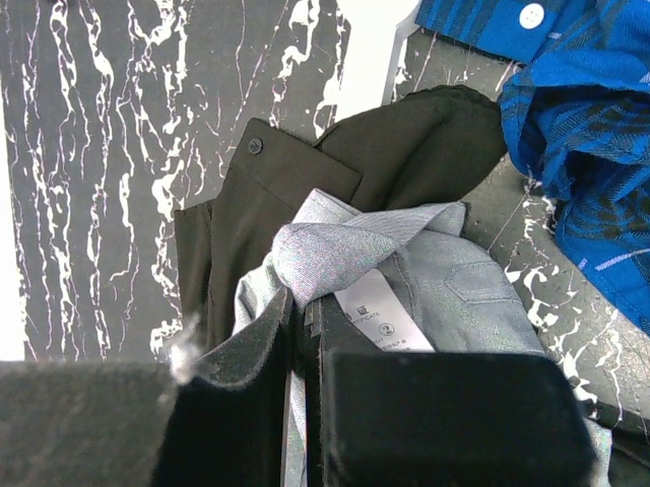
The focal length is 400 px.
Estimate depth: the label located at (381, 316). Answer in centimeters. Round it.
19 cm
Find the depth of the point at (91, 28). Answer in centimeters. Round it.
37 cm
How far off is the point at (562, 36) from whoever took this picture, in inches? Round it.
8 in
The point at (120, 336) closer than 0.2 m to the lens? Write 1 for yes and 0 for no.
0
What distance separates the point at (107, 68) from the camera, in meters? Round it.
0.37 m
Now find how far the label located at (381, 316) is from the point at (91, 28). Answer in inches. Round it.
15 in
